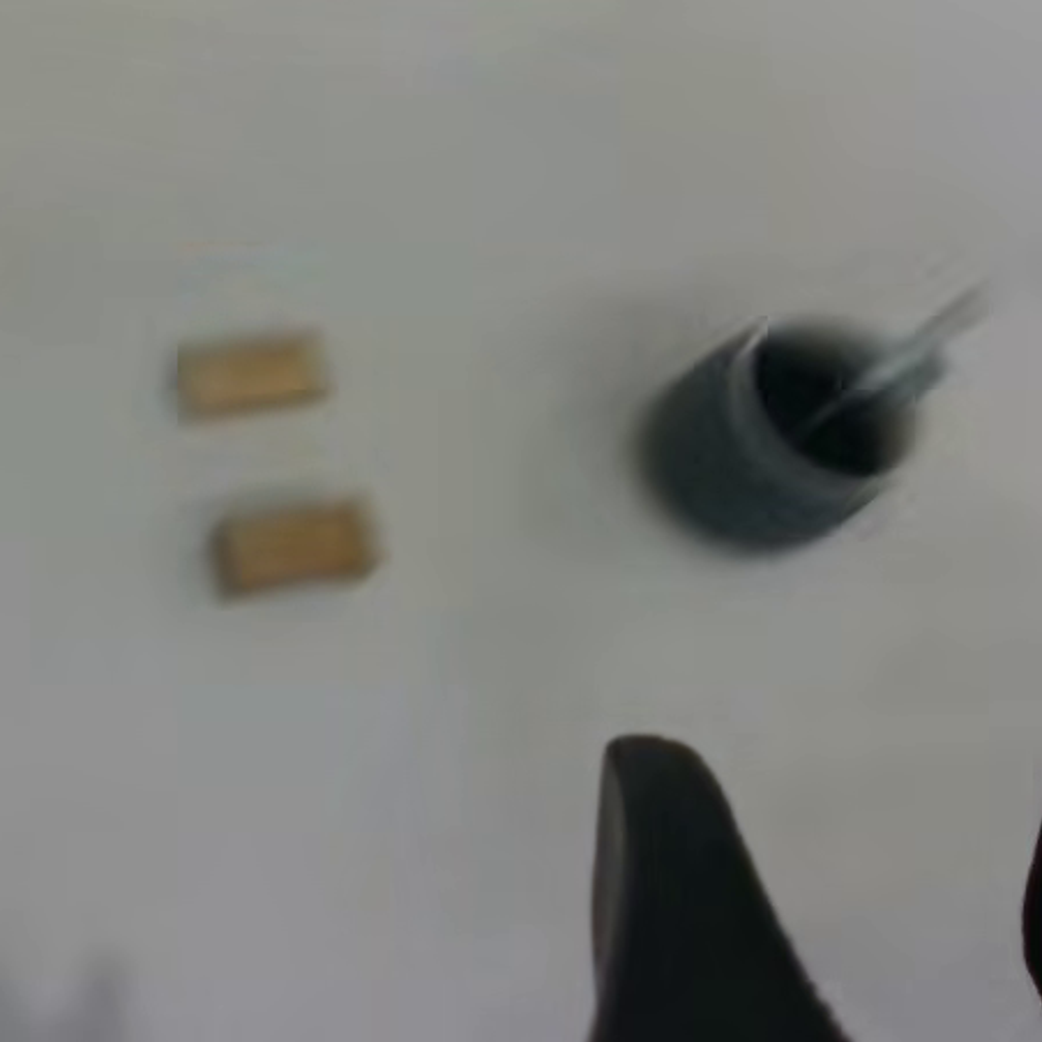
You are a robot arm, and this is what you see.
Tell me if the cup would slide into a 5 centimeters opening without touching the sides. Return a boolean.
false
Checking: how far is the cup from my camera right now? A rough figure will do.
59 centimeters
